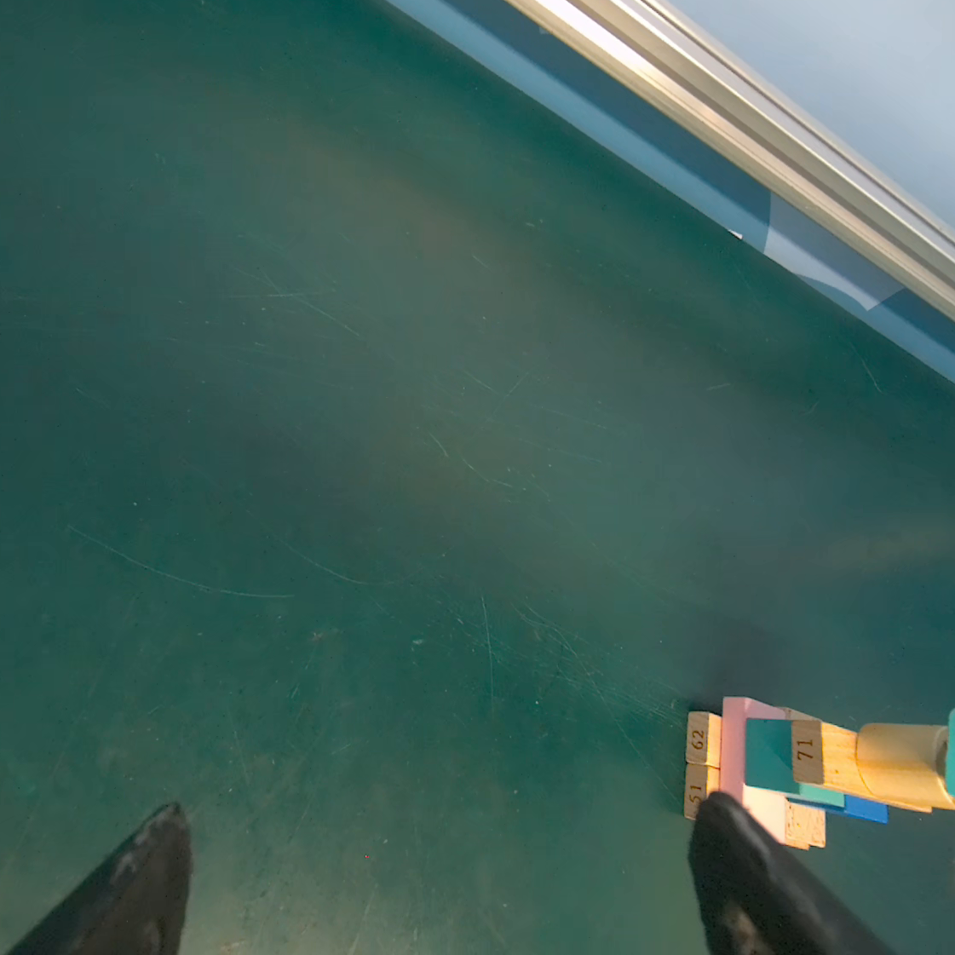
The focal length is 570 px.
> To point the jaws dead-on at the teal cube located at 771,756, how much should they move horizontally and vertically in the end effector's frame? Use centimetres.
Right: 15.8 cm and down: 13.7 cm.
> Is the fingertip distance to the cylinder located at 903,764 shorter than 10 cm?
No.
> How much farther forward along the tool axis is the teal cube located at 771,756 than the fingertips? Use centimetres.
12.6 cm.
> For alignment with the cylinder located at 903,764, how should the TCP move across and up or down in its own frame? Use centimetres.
Right: 19.3 cm and down: 11.1 cm.
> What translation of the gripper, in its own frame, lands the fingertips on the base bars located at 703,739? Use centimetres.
Right: 13.9 cm, down: 15.3 cm and forward: 14.9 cm.
